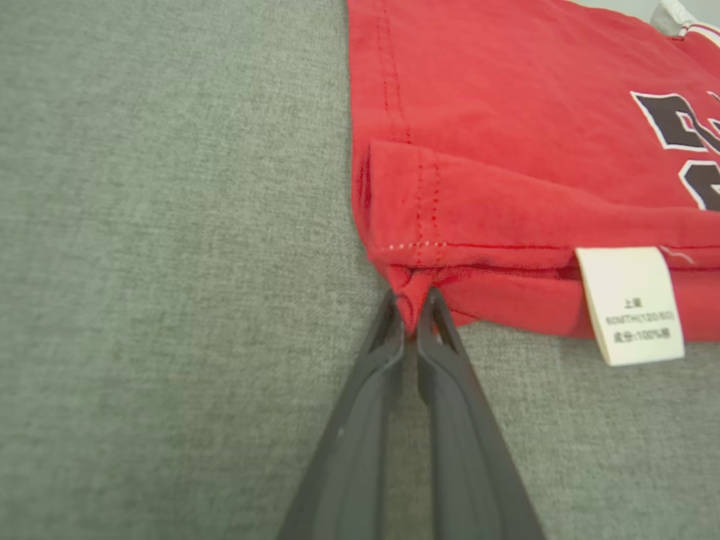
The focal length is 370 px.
Question: Work out how far pixel <630, 153> is from the camera's viewpoint.
Answer: 0.132 meters

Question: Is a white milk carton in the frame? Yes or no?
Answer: no

Question: How distant is pixel <137, 277> from pixel <299, 70>?
Answer: 0.085 meters

